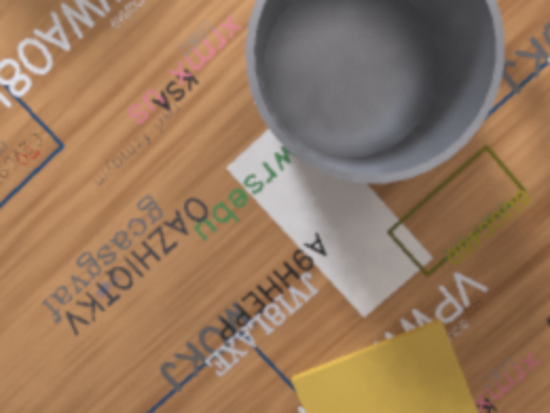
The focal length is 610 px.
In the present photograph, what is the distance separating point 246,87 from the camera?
0.30m

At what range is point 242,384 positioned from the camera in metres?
0.32

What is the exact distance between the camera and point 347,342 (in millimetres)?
315

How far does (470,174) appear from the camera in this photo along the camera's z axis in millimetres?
300

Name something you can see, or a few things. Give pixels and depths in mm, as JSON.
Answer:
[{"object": "mug", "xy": [379, 47], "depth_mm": 287}]

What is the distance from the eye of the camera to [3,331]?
1.041ft

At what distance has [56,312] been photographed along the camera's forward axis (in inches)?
12.41

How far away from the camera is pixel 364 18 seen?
285 millimetres

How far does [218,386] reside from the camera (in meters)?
0.32
